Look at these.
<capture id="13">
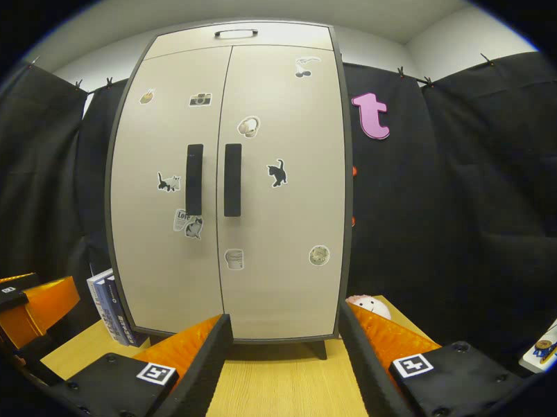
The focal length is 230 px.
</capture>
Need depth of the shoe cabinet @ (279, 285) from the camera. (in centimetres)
45.2 centimeters.
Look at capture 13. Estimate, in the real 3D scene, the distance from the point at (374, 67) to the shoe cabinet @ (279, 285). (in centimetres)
126.8 centimeters.
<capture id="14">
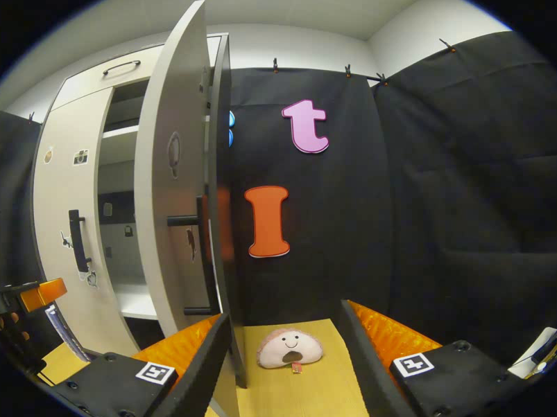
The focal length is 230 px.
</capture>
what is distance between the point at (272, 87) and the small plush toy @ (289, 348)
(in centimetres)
100.1 centimeters.
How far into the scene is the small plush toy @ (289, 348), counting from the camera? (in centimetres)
47.6 centimeters.
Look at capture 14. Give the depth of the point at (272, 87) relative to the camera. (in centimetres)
75.7 centimeters.
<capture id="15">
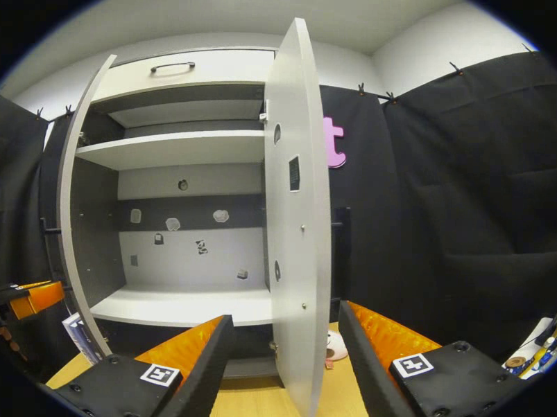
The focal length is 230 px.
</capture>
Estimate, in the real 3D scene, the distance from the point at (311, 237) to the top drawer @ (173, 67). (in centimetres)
55.1 centimeters.
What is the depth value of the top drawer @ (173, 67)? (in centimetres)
39.3 centimeters.
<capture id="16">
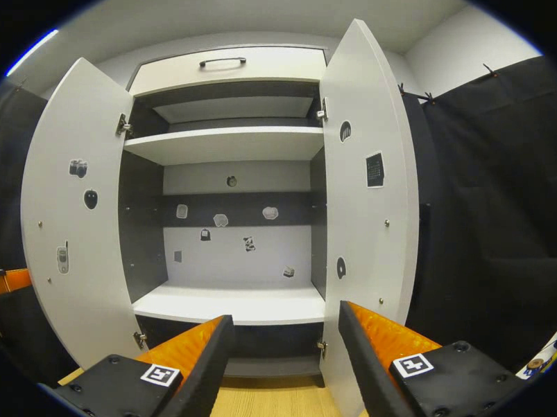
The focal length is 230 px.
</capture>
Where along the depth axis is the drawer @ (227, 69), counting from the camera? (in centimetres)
42.0 centimeters.
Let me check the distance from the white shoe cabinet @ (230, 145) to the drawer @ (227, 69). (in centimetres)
22.0 centimeters.
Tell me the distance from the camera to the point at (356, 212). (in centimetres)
29.2 centimeters.
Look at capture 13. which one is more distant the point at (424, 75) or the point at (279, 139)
The point at (424, 75).
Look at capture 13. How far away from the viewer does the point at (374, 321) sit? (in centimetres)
10.7 centimeters.
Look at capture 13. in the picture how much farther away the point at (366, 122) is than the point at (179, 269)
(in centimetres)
43.9 centimeters.
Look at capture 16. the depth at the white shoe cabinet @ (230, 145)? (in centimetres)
49.5 centimeters.
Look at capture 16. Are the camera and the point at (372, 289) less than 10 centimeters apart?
No.
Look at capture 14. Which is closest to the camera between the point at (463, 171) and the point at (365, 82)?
The point at (463, 171).
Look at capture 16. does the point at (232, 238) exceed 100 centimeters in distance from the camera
No.
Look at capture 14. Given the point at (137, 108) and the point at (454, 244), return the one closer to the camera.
The point at (137, 108).
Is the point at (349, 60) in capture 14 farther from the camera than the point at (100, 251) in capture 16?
Yes.
